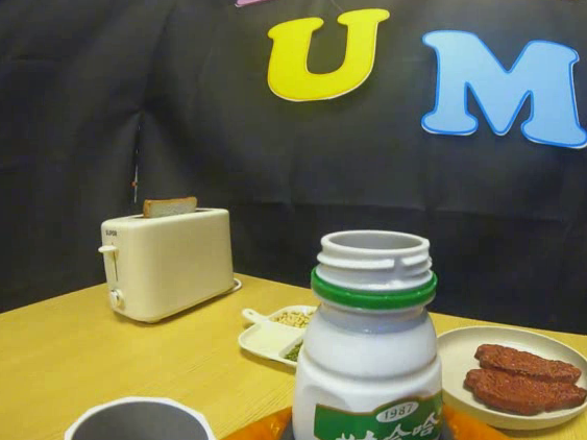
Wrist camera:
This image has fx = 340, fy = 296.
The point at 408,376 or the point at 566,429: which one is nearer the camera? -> the point at 408,376
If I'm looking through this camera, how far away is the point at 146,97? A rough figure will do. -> roughly 114 cm
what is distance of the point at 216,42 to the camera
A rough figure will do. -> roughly 97 cm
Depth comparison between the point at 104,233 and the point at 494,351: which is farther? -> the point at 104,233
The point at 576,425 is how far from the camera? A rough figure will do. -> roughly 17 cm
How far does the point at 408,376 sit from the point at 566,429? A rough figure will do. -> roughly 26 cm
